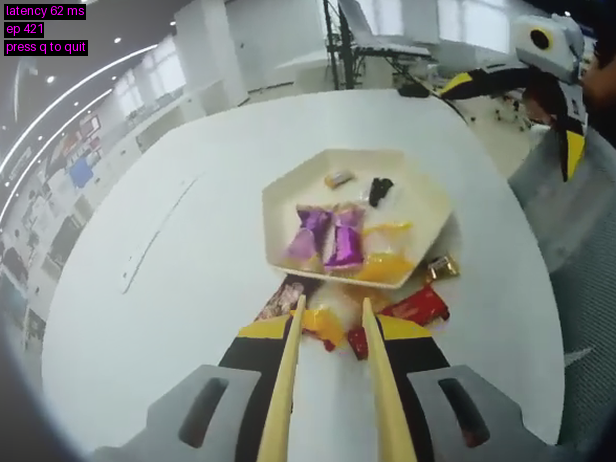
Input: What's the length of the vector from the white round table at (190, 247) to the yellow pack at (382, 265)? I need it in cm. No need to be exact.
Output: Estimated: 26 cm.
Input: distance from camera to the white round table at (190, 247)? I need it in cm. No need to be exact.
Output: 29 cm, roughly.
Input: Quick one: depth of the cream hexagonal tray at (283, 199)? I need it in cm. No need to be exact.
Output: The camera is 28 cm from the cream hexagonal tray at (283, 199).
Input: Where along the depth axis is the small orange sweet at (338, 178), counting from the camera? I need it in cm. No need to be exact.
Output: Its depth is about 29 cm.
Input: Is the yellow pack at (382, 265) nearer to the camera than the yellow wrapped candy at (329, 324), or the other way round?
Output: Pretty sure it's the yellow wrapped candy.
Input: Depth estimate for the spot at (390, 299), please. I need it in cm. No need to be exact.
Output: I'd estimate 18 cm.
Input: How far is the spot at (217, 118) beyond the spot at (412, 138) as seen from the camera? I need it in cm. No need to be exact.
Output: 37 cm more distance.
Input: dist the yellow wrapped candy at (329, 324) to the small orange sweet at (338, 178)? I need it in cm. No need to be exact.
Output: Roughly 20 cm.
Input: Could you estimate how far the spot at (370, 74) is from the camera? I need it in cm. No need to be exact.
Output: Maybe 190 cm.
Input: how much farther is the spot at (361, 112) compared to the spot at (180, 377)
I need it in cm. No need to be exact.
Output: That's about 29 cm.
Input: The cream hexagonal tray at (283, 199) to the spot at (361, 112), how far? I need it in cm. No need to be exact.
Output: Close to 33 cm.
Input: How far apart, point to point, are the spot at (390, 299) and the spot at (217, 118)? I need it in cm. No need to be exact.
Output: I'd say 84 cm.
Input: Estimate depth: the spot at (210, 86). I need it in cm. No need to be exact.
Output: It's 283 cm away.
